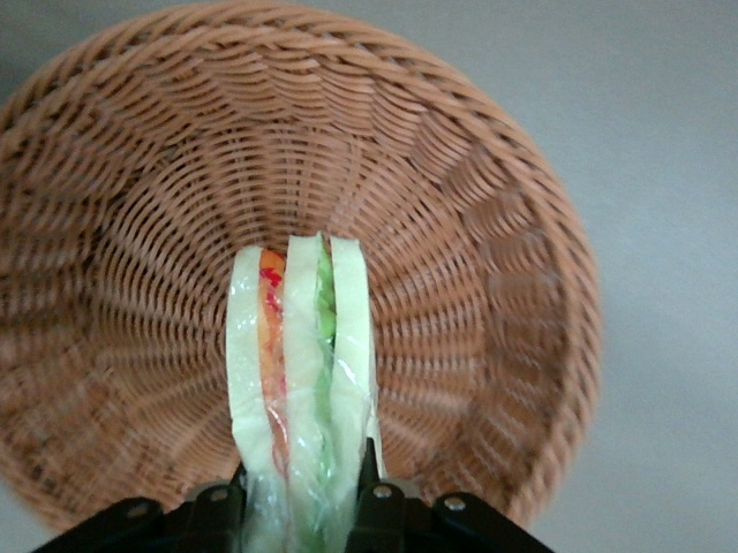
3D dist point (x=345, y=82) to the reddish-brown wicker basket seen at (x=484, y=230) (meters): 0.091
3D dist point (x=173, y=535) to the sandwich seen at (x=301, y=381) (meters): 0.052
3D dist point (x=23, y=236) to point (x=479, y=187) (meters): 0.207
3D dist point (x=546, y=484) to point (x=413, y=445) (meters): 0.073
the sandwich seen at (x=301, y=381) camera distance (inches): 5.4
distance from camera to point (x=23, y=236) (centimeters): 20.3
